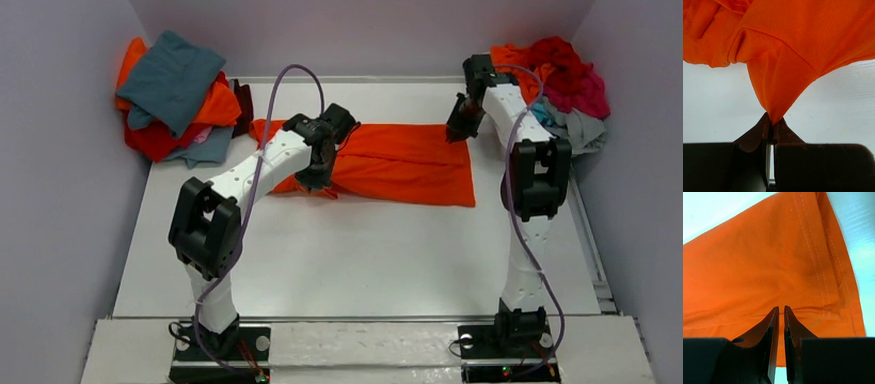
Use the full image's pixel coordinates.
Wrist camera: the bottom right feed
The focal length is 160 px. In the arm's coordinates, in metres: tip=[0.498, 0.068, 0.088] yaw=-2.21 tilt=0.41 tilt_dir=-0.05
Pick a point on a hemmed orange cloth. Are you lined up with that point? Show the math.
Hemmed orange cloth: at (758, 272)
Spot straight below the gripper: (792, 283)
Error right in the picture ~ -0.041 m
Error up in the picture ~ 0.013 m
Picture right, in the arm's axes = (cos(yaw), sin(yaw)) = (cos(-2.21), sin(-2.21)) = (-0.597, -0.803)
Picture up, in the arm's axes = (-sin(yaw), cos(yaw)) = (0.803, -0.597)
Move = error right * picture right + error up * picture up = -0.041 * (-0.597, -0.803) + 0.013 * (0.803, -0.597) = (0.035, 0.025) m
New position = tip + move = (0.498, 0.068) + (0.035, 0.025) = (0.533, 0.093) m
Length of the move = sqrt(0.035**2 + 0.025**2) = 0.043 m
Lined up (within 0.02 m)? 0.043 >= 0.02, so no
